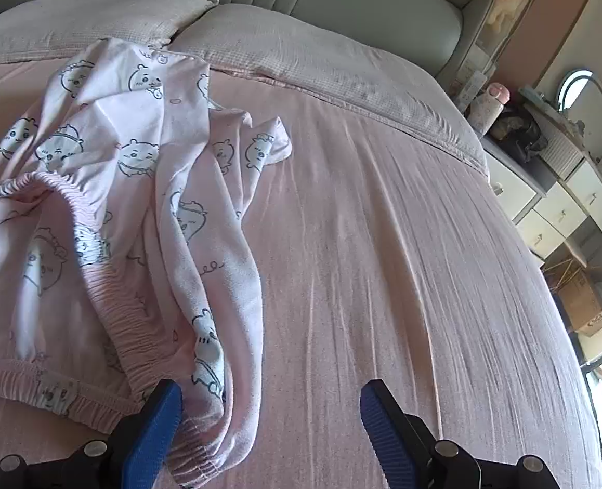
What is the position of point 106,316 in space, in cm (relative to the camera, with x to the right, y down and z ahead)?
(-9.9, 3.3, 13.9)

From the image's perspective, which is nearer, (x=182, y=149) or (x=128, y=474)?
(x=128, y=474)

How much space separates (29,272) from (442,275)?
0.324 metres

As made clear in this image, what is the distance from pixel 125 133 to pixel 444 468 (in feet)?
0.856

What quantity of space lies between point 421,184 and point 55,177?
0.404 m

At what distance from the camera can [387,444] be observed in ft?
0.264

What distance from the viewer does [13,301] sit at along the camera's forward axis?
0.408 ft

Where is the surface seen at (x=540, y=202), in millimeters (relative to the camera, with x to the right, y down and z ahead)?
(898, -202, 953)

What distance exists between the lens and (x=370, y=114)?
53.8 centimetres

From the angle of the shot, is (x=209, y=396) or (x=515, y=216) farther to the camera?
(x=515, y=216)

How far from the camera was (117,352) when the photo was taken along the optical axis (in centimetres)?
12.9

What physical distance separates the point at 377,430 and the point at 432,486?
0.111 feet

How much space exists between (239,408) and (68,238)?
0.141 m

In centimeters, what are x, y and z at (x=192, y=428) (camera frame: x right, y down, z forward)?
(-4.2, 7.1, 10.5)

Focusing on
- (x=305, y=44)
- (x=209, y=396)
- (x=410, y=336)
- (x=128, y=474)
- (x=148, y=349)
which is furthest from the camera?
(x=305, y=44)

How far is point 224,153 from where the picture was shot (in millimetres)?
249

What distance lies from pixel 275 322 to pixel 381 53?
822 millimetres

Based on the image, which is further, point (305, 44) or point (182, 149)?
point (305, 44)

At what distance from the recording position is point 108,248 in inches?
6.41

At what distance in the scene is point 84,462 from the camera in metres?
0.051

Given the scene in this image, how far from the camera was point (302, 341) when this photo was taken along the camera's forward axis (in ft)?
0.595

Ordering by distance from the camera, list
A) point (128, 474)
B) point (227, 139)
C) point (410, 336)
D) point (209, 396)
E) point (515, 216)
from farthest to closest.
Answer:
1. point (515, 216)
2. point (227, 139)
3. point (410, 336)
4. point (209, 396)
5. point (128, 474)

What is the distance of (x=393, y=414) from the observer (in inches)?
3.32
